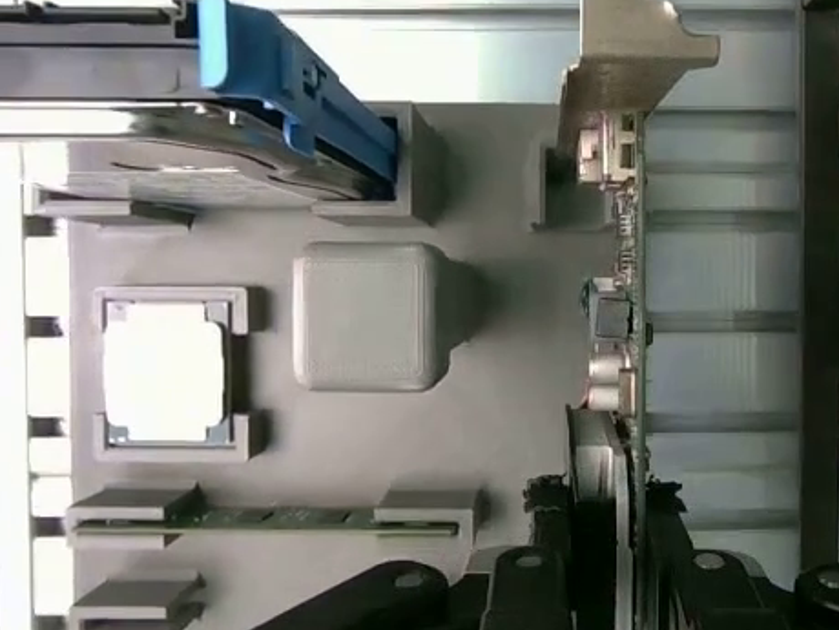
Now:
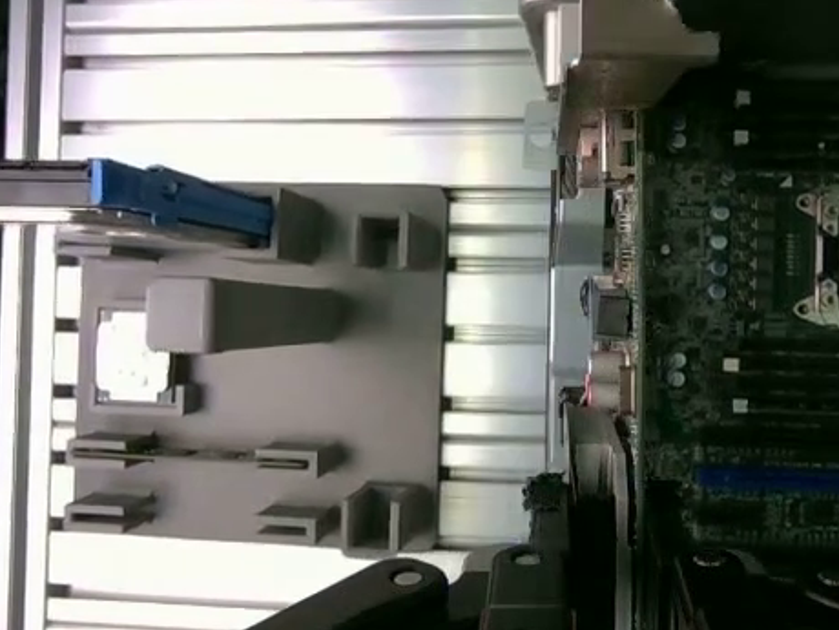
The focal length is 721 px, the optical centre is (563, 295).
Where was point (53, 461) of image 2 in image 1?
[36, 532]
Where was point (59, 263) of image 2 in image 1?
[27, 232]
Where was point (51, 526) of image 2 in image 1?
[39, 629]
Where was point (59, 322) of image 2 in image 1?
[32, 322]
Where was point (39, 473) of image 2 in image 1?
[12, 551]
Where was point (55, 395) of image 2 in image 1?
[32, 434]
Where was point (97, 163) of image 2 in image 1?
[213, 5]
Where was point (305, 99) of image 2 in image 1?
out of view
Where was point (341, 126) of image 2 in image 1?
[471, 20]
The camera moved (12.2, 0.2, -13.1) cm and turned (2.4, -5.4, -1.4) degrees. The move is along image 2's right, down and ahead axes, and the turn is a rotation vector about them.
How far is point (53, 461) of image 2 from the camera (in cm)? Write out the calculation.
In image 1: (36, 532)
Lens distortion: too large to triangulate
Estimated depth ≈ 43.2 cm
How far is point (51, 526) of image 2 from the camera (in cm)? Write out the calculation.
In image 1: (39, 629)
Lens distortion: too large to triangulate
Estimated depth ≈ 43.1 cm
